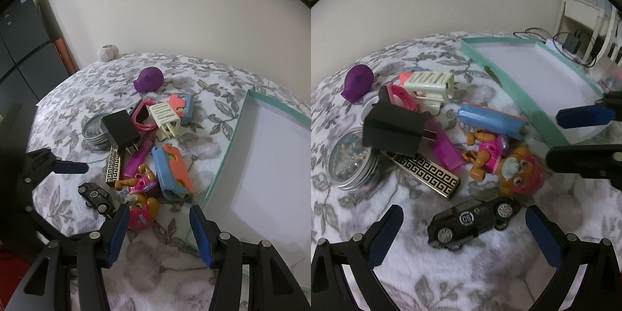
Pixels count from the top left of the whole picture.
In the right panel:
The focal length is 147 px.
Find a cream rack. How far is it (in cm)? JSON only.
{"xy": [431, 87], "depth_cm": 13.1}
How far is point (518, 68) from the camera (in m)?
0.22
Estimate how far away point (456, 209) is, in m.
0.10
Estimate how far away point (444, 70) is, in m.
0.21
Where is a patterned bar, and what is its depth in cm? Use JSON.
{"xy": [428, 176], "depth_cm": 12.2}
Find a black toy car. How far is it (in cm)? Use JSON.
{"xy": [473, 221], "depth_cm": 9.3}
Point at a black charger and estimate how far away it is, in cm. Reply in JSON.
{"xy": [394, 130], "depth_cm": 10.1}
